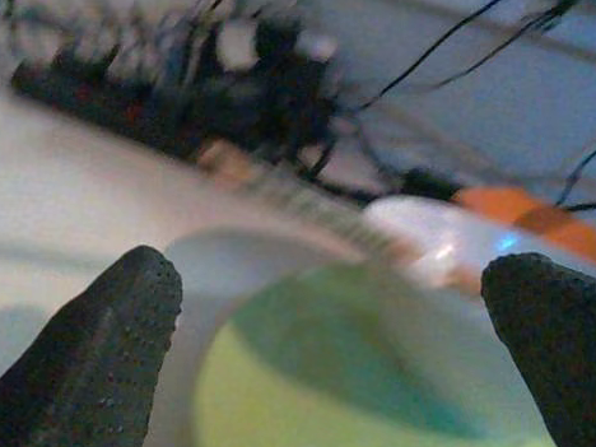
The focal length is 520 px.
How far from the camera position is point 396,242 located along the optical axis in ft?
0.628

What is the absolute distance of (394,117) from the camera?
642 mm

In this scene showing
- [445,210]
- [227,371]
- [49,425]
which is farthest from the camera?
[445,210]

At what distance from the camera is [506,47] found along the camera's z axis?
0.558m

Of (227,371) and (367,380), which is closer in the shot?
(227,371)

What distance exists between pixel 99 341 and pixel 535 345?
6.9cm

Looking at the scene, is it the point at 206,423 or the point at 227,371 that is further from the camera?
the point at 227,371

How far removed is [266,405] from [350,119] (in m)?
0.526

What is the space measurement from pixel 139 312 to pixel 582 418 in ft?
0.223

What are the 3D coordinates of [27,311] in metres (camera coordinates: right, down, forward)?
(-0.116, 0.038, 0.218)

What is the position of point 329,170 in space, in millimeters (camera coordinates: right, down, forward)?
(36, -61, 595)

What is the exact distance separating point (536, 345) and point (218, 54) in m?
0.549

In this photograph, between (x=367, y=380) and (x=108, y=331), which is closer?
(x=108, y=331)

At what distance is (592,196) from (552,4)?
0.201m

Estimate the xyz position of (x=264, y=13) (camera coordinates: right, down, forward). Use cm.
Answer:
(-4.2, -26.1, 64.5)

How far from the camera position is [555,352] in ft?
0.263

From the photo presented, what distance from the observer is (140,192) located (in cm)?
37.1

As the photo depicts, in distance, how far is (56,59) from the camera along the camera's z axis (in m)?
0.468

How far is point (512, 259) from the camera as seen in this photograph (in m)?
0.098

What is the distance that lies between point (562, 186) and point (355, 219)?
0.435 metres

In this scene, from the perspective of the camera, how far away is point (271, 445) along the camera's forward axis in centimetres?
17.3

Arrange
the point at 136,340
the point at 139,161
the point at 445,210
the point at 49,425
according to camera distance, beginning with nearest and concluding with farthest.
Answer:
the point at 49,425
the point at 136,340
the point at 445,210
the point at 139,161

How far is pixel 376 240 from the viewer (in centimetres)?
19.1
